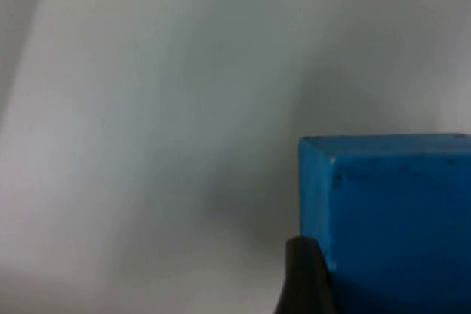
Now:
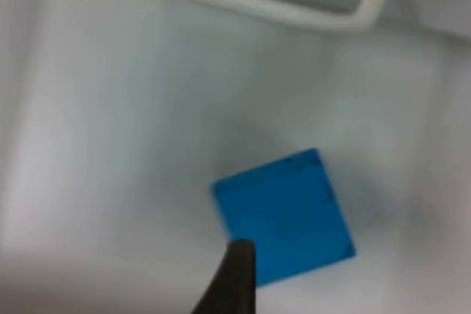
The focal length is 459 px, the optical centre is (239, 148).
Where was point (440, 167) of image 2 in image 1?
out of view
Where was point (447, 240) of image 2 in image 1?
out of view
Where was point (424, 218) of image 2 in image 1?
out of view
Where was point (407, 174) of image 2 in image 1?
out of view
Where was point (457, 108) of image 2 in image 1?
out of view
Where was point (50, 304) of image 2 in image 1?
out of view
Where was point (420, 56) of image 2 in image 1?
out of view
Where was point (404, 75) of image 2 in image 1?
out of view
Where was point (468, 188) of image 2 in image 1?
out of view
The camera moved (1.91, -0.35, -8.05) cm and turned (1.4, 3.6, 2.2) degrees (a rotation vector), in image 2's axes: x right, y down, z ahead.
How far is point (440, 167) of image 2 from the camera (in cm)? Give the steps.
In image 1: out of view, so can't triangulate
Depth by eye ≈ 26.3 cm
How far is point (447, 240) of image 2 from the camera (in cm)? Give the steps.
In image 1: out of view, so can't triangulate
Depth by eye ≈ 25.7 cm
